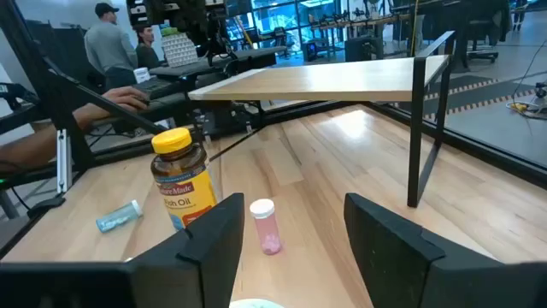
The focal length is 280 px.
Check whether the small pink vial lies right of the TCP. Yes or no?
no
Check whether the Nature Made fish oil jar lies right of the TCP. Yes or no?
no
